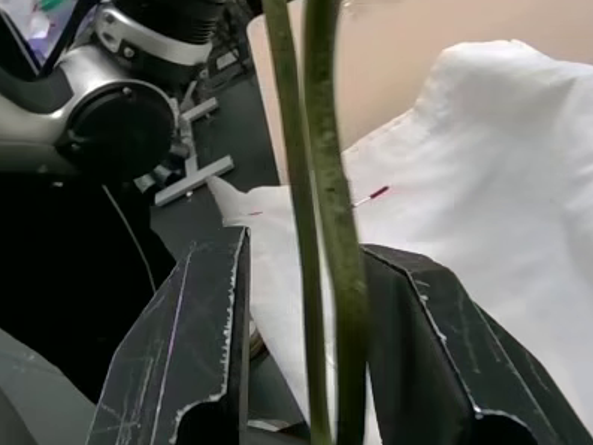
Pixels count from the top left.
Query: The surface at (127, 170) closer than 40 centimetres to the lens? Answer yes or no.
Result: Yes
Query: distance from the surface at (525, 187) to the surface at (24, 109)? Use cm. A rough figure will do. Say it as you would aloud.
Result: Twenty-six centimetres
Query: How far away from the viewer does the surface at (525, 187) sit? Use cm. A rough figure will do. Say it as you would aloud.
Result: Thirty-one centimetres
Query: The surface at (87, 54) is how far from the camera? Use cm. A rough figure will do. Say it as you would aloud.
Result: Thirty-one centimetres
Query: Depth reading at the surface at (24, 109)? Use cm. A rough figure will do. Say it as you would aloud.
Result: Twenty-nine centimetres
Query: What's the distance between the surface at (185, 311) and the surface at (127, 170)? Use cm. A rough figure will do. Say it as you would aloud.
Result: Twenty-seven centimetres
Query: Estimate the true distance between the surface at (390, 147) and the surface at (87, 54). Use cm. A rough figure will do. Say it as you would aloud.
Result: Twenty centimetres
